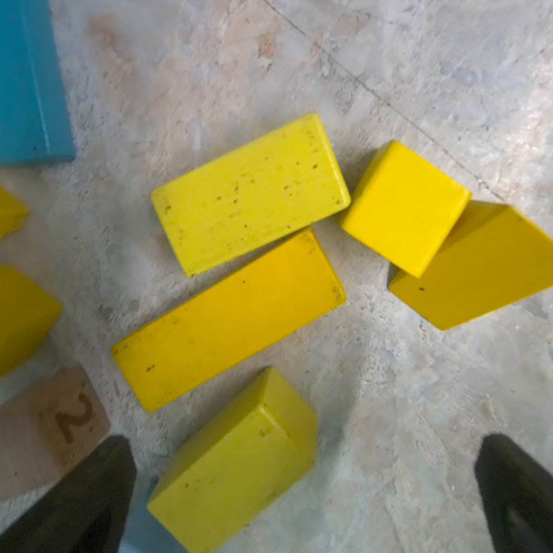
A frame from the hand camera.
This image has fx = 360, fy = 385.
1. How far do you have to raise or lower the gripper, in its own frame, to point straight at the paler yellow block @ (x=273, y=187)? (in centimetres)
5.0 cm up
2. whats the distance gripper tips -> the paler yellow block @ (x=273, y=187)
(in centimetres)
about 6.9 cm
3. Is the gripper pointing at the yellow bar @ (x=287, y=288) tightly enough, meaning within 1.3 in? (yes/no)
yes
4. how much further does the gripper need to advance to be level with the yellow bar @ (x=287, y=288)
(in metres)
about 0.048 m
